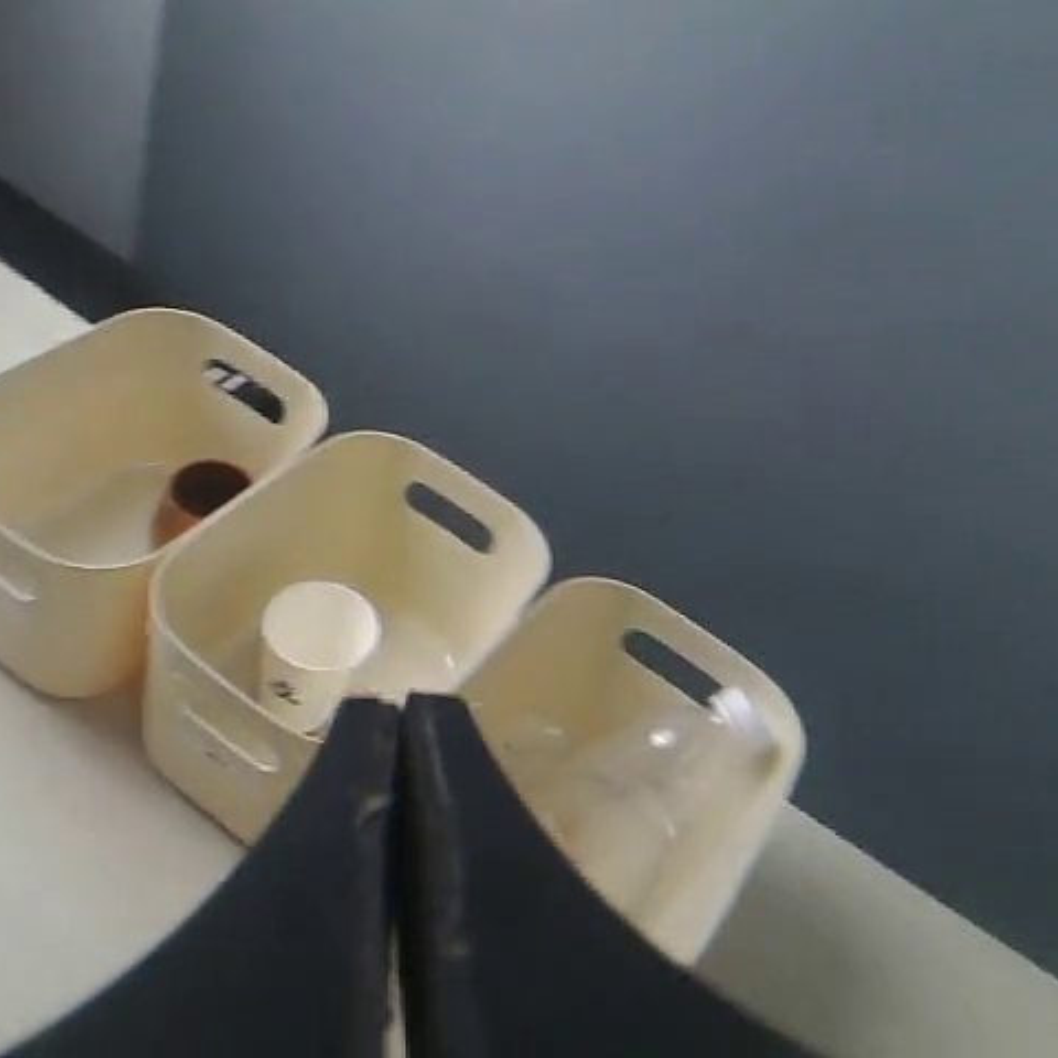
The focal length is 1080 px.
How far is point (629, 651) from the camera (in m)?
0.739
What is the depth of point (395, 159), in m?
1.122
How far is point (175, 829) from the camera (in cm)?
65.7
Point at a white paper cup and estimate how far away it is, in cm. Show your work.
Pixel: (320, 629)
Opposite edges: (263, 619), (351, 678)
Span in the image = sqrt((351 - 263)^2 + (678 - 619)^2) = 106 px
Physical span: about 6.7 cm
Distance = focal length * physical span / span in the image = 1080 * 6.7 / 106 = 68.3 cm
